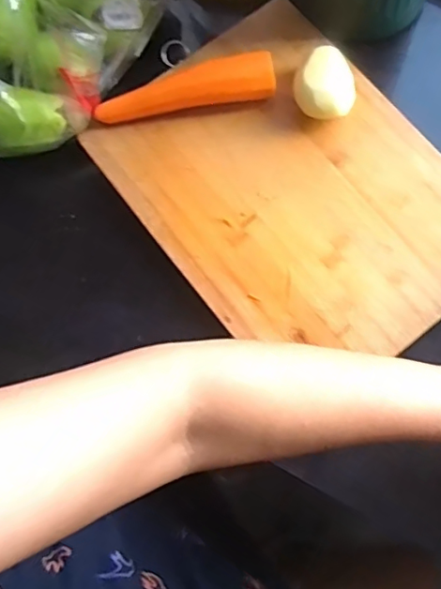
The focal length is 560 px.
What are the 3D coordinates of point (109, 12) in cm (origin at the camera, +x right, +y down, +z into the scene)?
(-10.7, -27.8, 54.9)

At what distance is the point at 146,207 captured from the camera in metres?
0.550

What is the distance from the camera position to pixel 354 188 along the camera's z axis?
528mm

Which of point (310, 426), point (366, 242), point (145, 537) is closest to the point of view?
point (310, 426)

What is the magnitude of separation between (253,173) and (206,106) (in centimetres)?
8.5

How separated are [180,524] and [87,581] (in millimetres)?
133

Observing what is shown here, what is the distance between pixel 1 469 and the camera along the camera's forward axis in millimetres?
220

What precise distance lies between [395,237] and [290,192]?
110mm

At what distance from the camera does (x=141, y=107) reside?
54.8 cm

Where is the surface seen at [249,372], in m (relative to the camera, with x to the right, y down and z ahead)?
(0.016, 0.040, 0.291)

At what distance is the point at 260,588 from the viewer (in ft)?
1.892

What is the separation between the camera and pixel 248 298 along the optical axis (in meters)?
0.522

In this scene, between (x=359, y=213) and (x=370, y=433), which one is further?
(x=359, y=213)

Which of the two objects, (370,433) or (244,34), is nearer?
(370,433)

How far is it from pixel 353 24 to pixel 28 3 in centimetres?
31.2

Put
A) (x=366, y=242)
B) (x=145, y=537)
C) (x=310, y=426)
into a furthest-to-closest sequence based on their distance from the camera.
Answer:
(x=145, y=537), (x=366, y=242), (x=310, y=426)

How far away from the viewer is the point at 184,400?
0.903ft

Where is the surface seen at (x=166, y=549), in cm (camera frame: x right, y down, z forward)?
(-4.8, 24.5, 56.8)

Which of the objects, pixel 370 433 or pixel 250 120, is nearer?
pixel 370 433

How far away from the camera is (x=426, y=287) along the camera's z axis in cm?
49.6

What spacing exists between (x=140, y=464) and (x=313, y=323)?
27.7cm

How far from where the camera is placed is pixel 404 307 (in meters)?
0.497

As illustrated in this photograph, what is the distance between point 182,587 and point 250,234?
1.112ft
